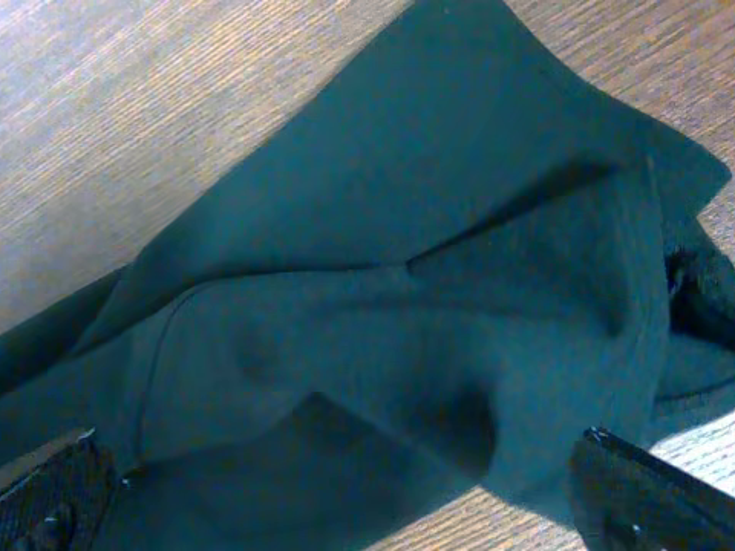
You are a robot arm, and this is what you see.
**Question:** Give the along-axis distance from the fingertip plane to the dark garment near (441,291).
**Answer:** Around 8 centimeters.

**Question:** Could you work out how far sideways the hand needs to shift to line up with the dark garment?
**Answer:** Right 3 centimeters.

